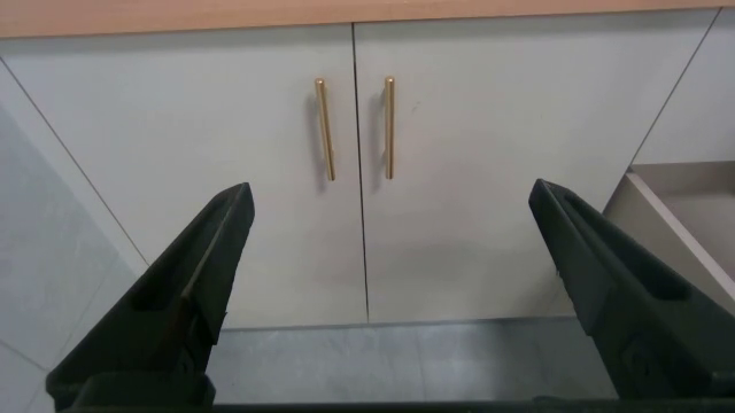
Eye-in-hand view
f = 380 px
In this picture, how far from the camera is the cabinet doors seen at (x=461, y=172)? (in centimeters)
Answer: 58.2
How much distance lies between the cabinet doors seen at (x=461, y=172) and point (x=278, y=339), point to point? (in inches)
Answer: 26.9
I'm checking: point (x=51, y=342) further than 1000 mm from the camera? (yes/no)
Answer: No
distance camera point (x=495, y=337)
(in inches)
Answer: 38.7
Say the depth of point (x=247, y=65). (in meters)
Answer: 0.446
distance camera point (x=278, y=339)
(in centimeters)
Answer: 99.1
